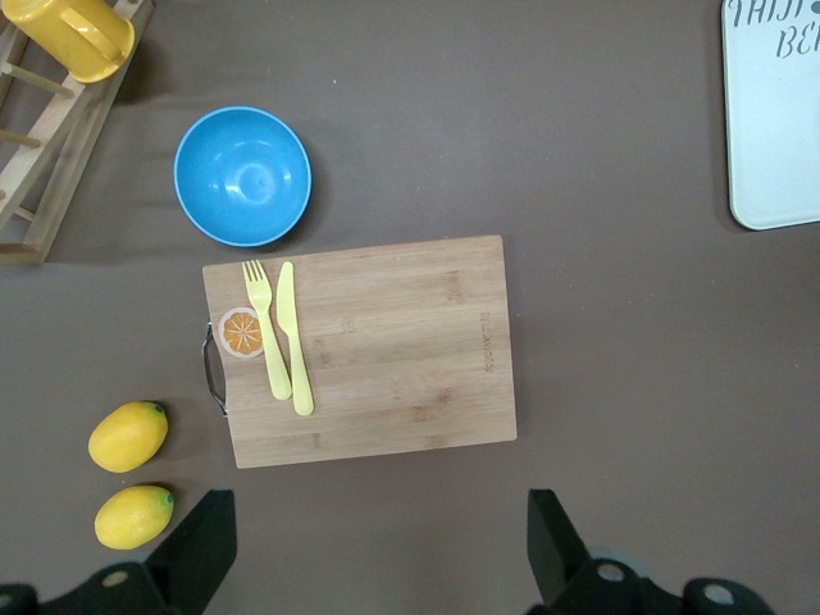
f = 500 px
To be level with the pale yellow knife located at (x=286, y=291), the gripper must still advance 38.3 centimeters.
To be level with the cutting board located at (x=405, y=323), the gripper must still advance 39.2 centimeters.
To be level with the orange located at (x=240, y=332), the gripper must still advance 38.4 centimeters.
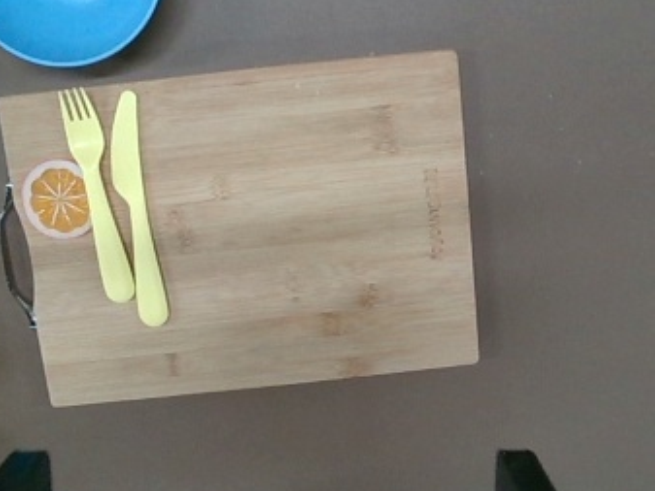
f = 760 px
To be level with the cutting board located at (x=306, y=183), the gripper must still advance 38.7 centimeters.
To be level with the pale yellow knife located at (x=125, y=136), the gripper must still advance 37.8 centimeters.
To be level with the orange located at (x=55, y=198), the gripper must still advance 37.9 centimeters.
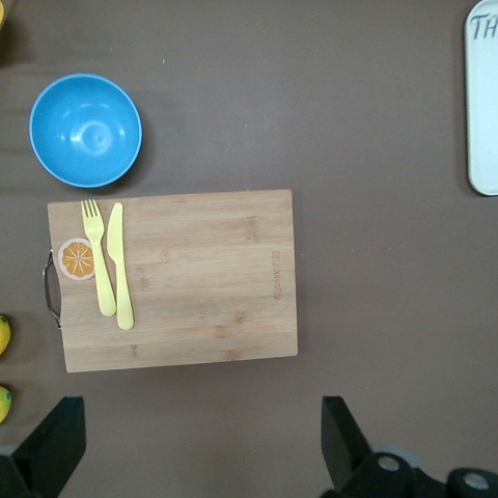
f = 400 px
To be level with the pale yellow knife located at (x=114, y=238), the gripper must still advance 38.1 centimeters.
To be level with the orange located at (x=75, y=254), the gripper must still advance 37.7 centimeters.
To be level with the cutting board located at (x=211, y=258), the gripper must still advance 39.3 centimeters.
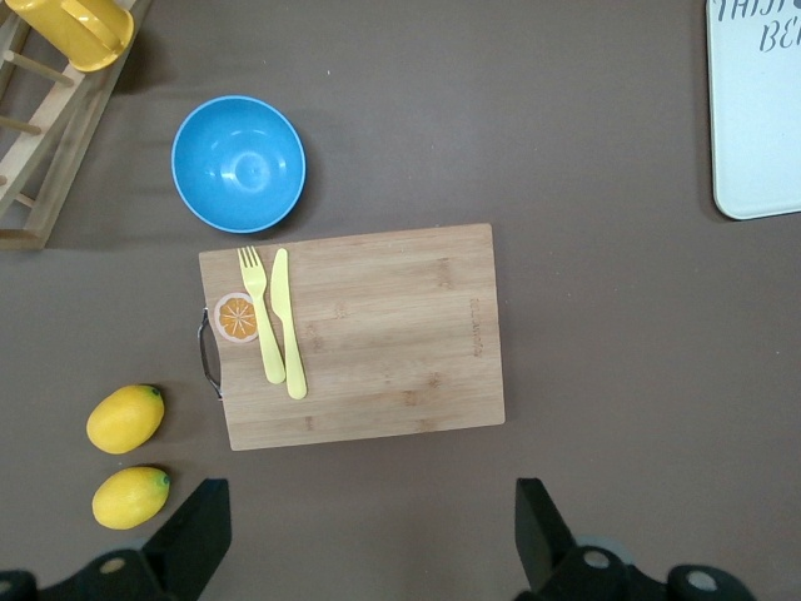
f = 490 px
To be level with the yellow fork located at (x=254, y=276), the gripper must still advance 38.1 centimeters.
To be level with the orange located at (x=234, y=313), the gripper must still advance 38.4 centimeters.
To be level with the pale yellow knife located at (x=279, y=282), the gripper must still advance 38.4 centimeters.
